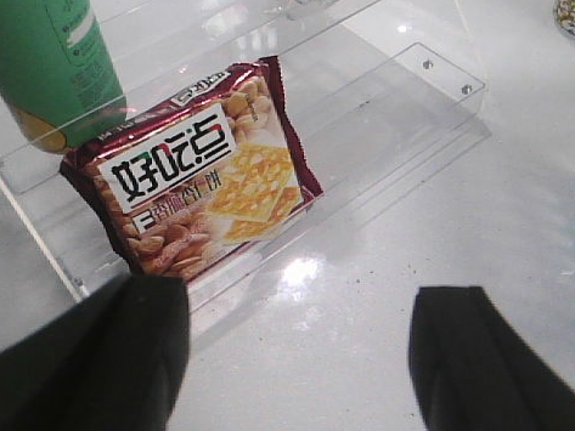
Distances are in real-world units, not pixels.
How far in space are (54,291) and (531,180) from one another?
36.5 centimetres

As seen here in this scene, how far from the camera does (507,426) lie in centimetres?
7.8

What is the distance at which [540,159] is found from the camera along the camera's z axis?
47.1 centimetres

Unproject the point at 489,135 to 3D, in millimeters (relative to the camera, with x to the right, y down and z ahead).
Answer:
(169, -67, 491)

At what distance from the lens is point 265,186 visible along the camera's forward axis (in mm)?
400

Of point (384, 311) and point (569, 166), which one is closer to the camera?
point (384, 311)

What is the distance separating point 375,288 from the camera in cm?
41.5

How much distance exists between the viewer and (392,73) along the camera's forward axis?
545 mm

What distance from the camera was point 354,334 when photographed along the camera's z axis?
397mm

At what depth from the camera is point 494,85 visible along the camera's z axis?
1.726 feet

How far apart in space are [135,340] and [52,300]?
14.25 inches

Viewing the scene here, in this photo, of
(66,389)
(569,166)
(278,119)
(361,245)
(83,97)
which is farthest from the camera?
(569,166)

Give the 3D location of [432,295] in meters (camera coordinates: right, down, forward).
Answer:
(0.026, 0.014, 0.108)

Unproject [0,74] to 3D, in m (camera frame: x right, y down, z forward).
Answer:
(-0.153, -0.076, 0.323)

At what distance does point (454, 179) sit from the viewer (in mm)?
466

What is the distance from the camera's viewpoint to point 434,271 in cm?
42.0

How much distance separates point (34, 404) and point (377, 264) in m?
0.362

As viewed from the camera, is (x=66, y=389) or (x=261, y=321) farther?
(x=261, y=321)

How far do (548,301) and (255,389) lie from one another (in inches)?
7.95

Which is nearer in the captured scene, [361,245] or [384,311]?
[384,311]

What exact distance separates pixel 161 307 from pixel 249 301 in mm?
314

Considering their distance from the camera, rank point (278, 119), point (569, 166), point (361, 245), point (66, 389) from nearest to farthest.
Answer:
point (66, 389) < point (278, 119) < point (361, 245) < point (569, 166)
